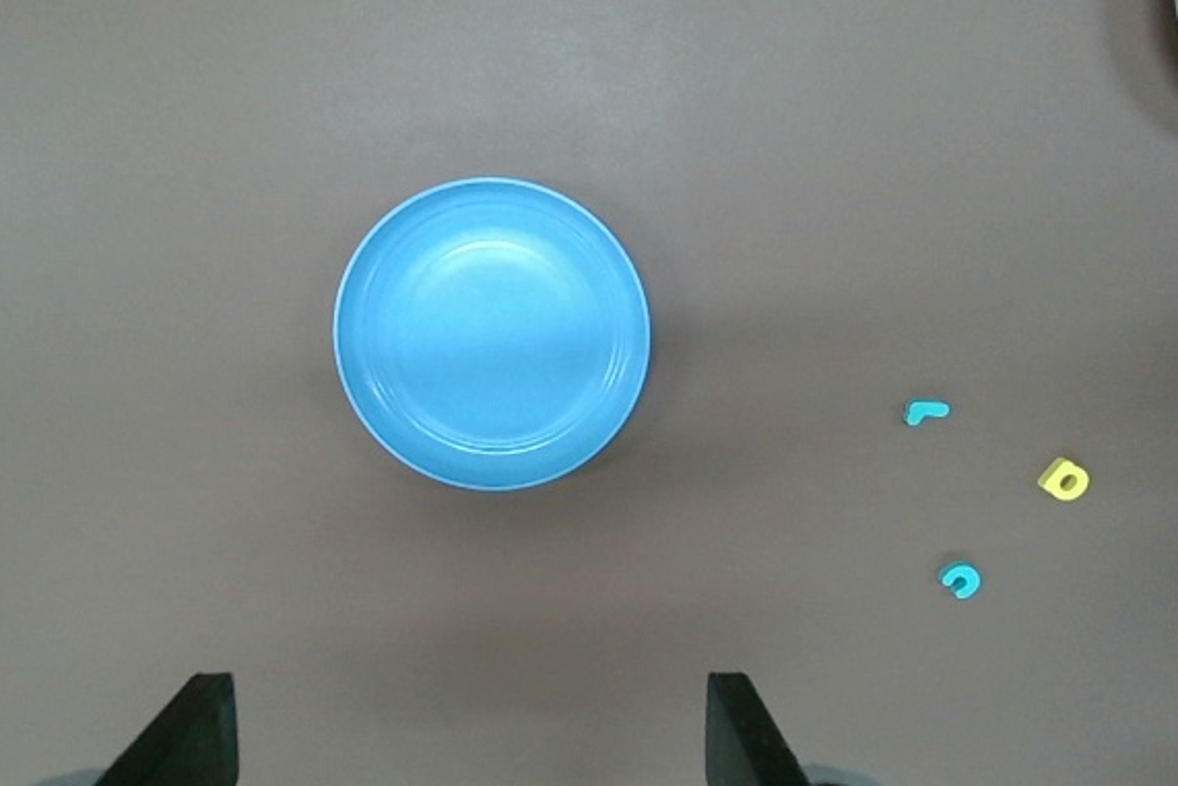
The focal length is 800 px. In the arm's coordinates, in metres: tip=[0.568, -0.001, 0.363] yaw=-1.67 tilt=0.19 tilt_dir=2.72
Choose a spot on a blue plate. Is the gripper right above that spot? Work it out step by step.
Blue plate: pixel (492, 326)
Where the gripper would land: (540, 337)
Offset right in the picture ≈ -0.031 m
Offset up in the picture ≈ 0.007 m
Picture right, in the arm's axes = (cos(yaw), sin(yaw)) = (cos(-1.67), sin(-1.67)) = (-0.099, -0.995)
Picture up, in the arm's axes = (-sin(yaw), cos(yaw)) = (0.995, -0.099)
Move = offset right × picture right + offset up × picture up = -0.031 × (-0.099, -0.995) + 0.007 × (0.995, -0.099) = (0.010, 0.030) m
New position = tip + move = (0.568, -0.001) + (0.010, 0.030) = (0.578, 0.029) m
Length of the move = √(0.010² + 0.030²) = 0.032 m
Lined up (within 0.02 m)? 0.032 ≥ 0.02, so no
